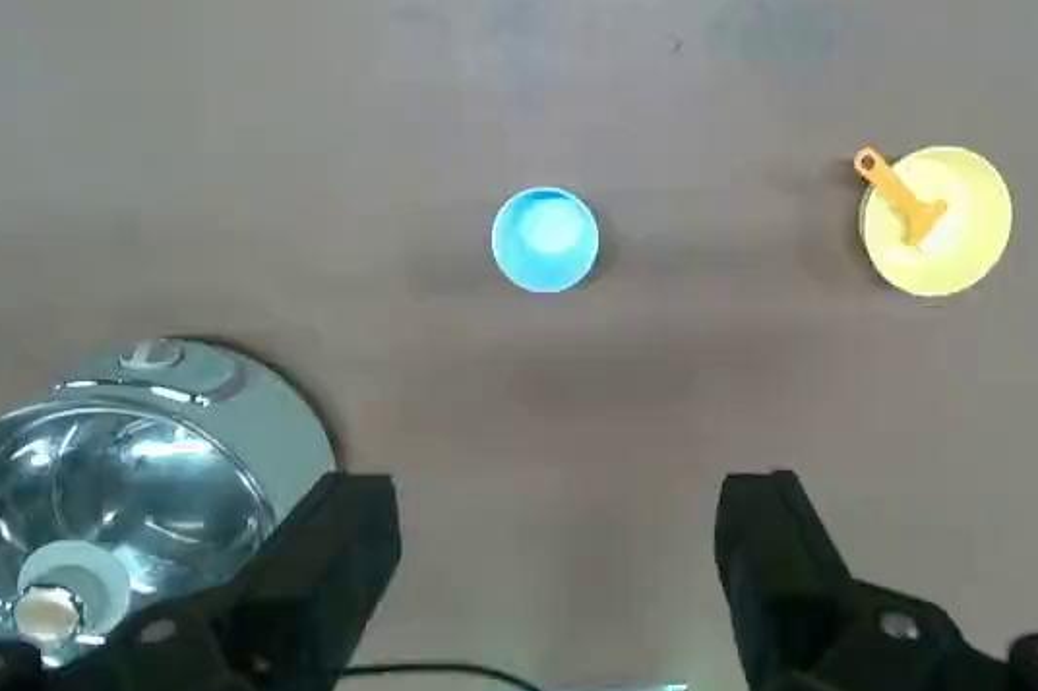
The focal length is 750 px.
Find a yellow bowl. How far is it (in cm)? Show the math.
Location: (965, 244)
Edges: (883, 276), (992, 167)
Size in the image = √((992 − 883)² + (276 − 167)²) = 154 px
Physical size ≈ 11.9 cm
Depth = focal length × physical size / size in the image = 750 × 11.9 / 154 = 58.0 cm
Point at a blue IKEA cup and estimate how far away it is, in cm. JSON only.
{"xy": [543, 237], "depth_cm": 61.3}
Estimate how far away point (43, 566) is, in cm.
48.2
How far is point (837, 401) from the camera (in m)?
0.658
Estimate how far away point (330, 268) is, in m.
0.620
